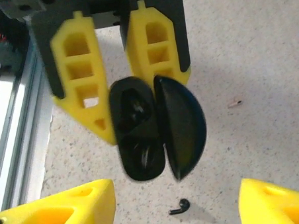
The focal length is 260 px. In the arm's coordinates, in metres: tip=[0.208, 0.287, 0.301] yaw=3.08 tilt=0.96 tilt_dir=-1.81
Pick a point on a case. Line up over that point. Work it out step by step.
Case: at (137, 133)
Spot straight below the gripper: (124, 219)
Offset right in the picture ~ -0.015 m, after correcting for the viewing angle (in raw pixels, the point is right of the landing spot)
Offset up in the picture ~ 0.026 m
Picture right, in the arm's axes = (cos(yaw), sin(yaw)) = (cos(3.08), sin(3.08)) = (-0.998, 0.062)
Picture up, in the arm's axes = (-sin(yaw), cos(yaw)) = (-0.062, -0.998)
Move = offset right * picture right + offset up * picture up = -0.015 * (-0.998, 0.062) + 0.026 * (-0.062, -0.998) = (0.013, -0.027) m
Target = tip + move = (0.208, 0.287) + (0.013, -0.027) = (0.221, 0.260) m
Distance to move = sqrt(0.013**2 + (-0.027)**2) = 0.030 m
Lined up already (within 0.02 m)? 0.030 >= 0.02, so no
